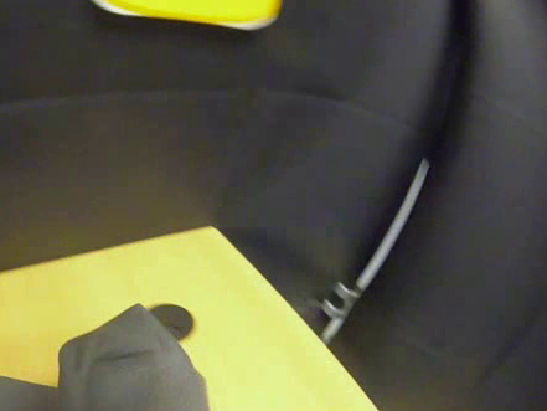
In this photo, of the spot at x=195, y=183 and the spot at x=108, y=32, the one closer to the camera is the spot at x=108, y=32.
The spot at x=373, y=80 has a depth from the camera of 47.1cm.
As for the spot at x=70, y=330 and the spot at x=319, y=128, the farther away is the spot at x=319, y=128.
In this image, the depth of the spot at x=200, y=242 is roughly 50.8cm.
Relative to the camera, the spot at x=164, y=47 sits at a depth of 29.6cm.
